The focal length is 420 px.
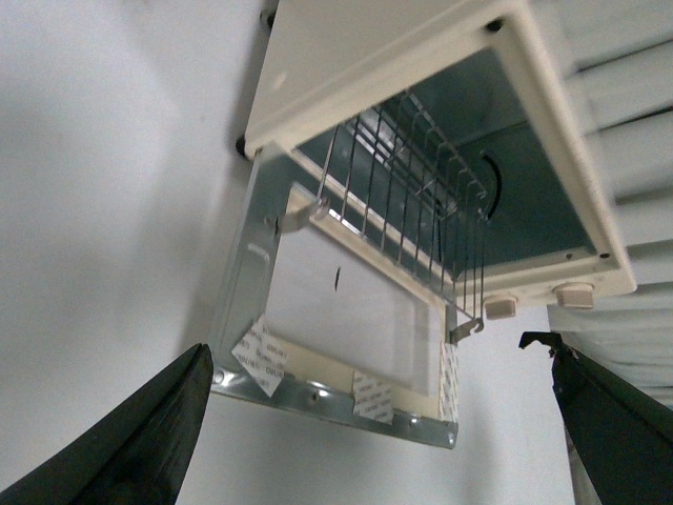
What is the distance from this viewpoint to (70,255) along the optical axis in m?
0.20

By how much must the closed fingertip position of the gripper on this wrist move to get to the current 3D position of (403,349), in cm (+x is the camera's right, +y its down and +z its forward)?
(5.7, 6.9, 31.2)

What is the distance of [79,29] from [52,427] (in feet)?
0.69

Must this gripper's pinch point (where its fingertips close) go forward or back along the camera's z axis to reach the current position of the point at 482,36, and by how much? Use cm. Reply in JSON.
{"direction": "forward", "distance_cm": 8.2}

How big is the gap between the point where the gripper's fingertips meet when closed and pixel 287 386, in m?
0.14

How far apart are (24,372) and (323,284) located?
205mm

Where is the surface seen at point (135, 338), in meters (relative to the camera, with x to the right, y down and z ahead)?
(-0.104, 0.041, 0.217)

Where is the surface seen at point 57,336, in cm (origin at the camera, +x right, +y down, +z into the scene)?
(-12.8, 3.6, 19.1)

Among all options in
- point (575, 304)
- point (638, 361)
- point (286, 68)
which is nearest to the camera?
point (286, 68)

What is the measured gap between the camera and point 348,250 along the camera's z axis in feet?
1.24

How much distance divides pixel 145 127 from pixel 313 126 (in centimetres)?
10.2

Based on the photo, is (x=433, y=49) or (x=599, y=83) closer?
(x=433, y=49)

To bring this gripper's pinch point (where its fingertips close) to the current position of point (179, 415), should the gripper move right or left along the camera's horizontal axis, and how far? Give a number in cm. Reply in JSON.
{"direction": "left", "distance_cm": 4.0}

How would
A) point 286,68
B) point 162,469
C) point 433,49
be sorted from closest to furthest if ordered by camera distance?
1. point 162,469
2. point 433,49
3. point 286,68

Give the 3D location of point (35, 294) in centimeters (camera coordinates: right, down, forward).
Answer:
(-13.6, 1.6, 18.8)

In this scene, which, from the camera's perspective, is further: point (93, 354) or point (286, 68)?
point (286, 68)

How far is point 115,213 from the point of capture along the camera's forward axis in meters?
0.23

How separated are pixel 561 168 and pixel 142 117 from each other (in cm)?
26.2

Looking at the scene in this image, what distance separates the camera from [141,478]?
7.2cm

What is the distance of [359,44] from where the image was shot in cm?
22.0

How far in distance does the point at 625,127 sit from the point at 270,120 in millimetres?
446

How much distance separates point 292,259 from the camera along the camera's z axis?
31.8 cm

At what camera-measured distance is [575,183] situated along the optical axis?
0.28m

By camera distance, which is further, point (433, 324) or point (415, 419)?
point (433, 324)

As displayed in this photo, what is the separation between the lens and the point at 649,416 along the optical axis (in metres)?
0.07

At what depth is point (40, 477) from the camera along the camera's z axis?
2.42 inches

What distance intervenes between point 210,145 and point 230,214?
0.05 m
